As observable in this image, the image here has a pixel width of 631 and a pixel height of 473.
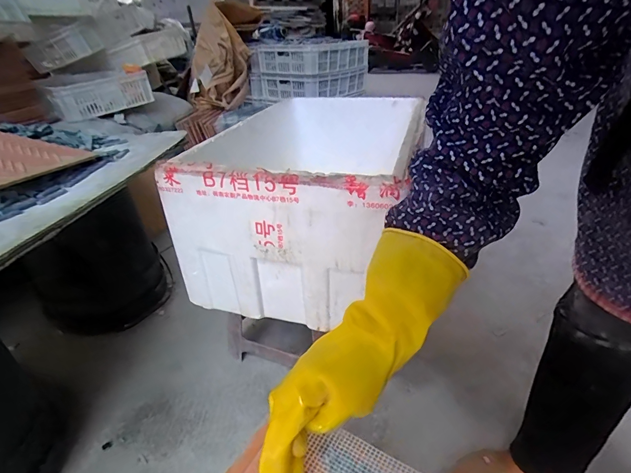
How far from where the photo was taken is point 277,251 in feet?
1.642

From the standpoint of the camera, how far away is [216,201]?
19.24 inches

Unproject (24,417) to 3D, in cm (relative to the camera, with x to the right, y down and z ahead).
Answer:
(-48.4, 30.1, 59.5)

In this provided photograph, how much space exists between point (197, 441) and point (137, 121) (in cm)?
156.9

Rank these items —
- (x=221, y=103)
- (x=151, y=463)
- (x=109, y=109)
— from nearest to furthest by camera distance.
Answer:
(x=151, y=463), (x=109, y=109), (x=221, y=103)

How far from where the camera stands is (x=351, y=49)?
2048 mm

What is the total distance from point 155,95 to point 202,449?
6.365 feet

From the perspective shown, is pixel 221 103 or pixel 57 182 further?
pixel 221 103

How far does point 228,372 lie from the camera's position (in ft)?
2.843

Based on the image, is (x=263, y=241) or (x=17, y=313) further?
(x=17, y=313)

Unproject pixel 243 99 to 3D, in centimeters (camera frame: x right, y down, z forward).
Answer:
(-49.0, -93.3, 243.3)

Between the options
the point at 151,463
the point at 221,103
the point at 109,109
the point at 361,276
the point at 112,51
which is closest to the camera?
the point at 361,276

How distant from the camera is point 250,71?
2.257 m

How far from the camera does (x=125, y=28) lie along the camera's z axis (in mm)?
2122

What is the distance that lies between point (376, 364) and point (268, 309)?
0.308 meters

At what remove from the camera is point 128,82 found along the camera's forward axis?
1.773m

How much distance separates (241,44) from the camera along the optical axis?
202.2 cm

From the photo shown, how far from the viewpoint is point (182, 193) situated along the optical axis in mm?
496

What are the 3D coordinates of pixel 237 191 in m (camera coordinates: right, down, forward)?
(-0.103, -0.060, 0.470)

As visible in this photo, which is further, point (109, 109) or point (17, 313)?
point (109, 109)

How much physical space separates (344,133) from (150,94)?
1528 mm

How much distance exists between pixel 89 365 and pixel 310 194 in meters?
0.725

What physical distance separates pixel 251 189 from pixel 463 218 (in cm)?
26.4
